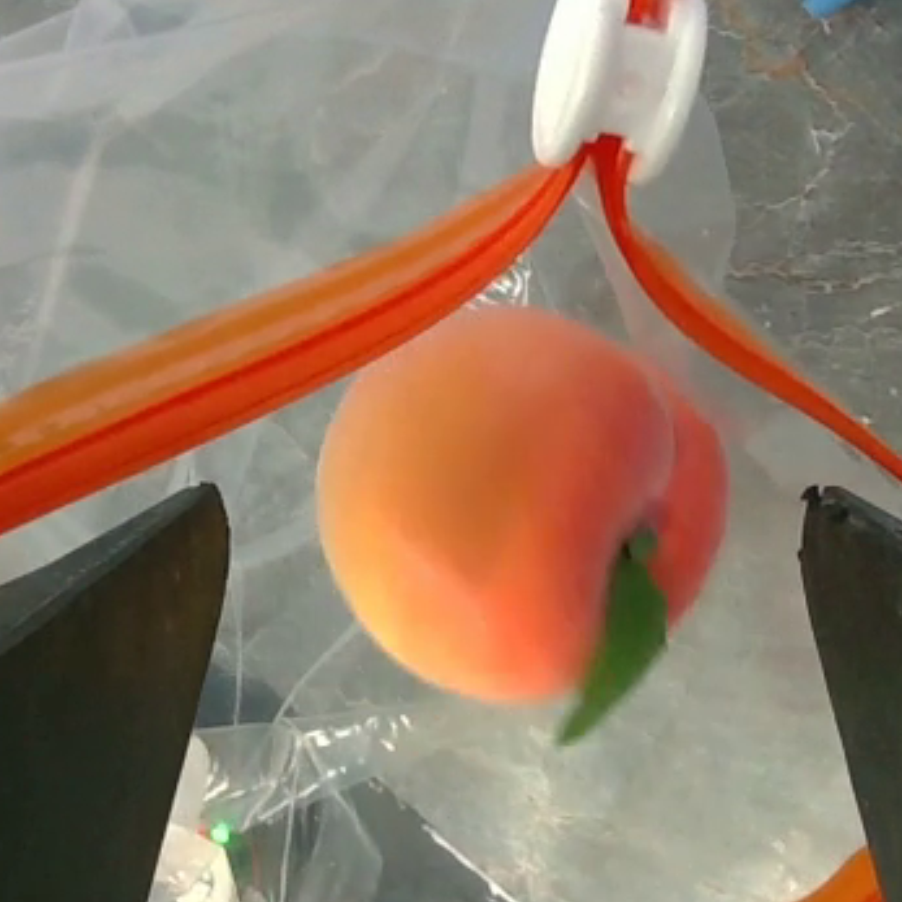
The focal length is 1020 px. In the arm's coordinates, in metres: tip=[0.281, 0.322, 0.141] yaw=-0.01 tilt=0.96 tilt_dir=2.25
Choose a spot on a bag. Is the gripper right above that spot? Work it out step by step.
Bag: at (81, 276)
Spot straight below the gripper: (873, 374)
Gap right in the picture ≈ -0.350 m
Gap up in the picture ≈ 0.002 m
Picture right, in the arm's axes = (cos(yaw), sin(yaw)) = (cos(-0.01), sin(-0.01)) = (1.000, -0.010)
Picture up, in the arm's axes = (-sin(yaw), cos(yaw)) = (0.010, 1.000)
Move = gap right * picture right + gap up * picture up = -0.350 * (1.000, -0.010) + 0.002 * (0.010, 1.000) = (-0.350, 0.005) m
Target = tip + move = (0.281, 0.322) + (-0.350, 0.005) = (-0.069, 0.327) m
Length of the move = sqrt((-0.350)^2 + 0.005^2) = 0.350 m
Lined up (within 0.02 m)? 0.350 >= 0.02, so no
